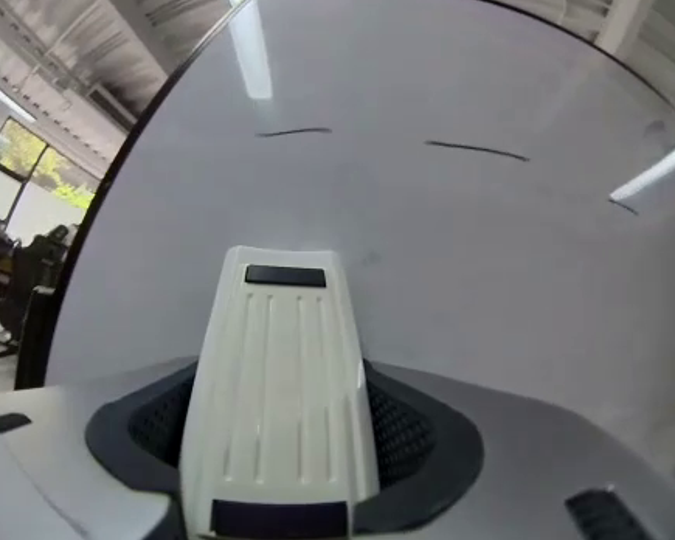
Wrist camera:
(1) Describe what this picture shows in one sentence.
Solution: A wide-angle view shows a pale, ridged gripper part in front of a glossy whitish board with a few short dark pen strokes, inside a room with a beamed ceiling.
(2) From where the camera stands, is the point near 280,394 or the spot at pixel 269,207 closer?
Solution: The nearer one is the point near 280,394.
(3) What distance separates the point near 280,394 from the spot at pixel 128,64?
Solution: About 2956 mm, straight-line.
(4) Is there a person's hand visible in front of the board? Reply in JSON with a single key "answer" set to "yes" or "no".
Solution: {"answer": "no"}
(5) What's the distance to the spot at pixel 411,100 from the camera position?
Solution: Looks like 150 mm.
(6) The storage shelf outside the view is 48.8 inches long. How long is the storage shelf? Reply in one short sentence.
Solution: The storage shelf is 48.8 inches long.
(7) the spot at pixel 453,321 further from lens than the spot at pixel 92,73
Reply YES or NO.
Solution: NO.
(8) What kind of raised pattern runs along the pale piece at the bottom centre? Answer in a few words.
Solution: Parallel lengthwise ridges
